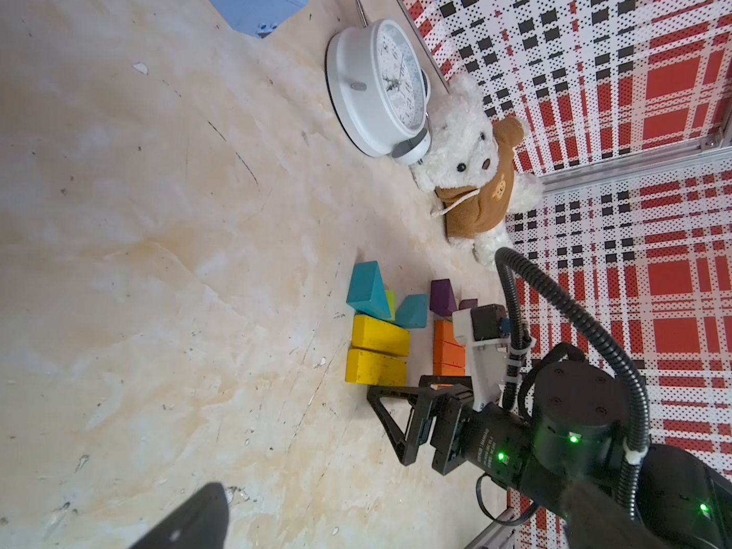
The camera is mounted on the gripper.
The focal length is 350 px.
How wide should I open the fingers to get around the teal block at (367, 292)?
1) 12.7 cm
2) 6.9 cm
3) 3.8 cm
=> 3) 3.8 cm
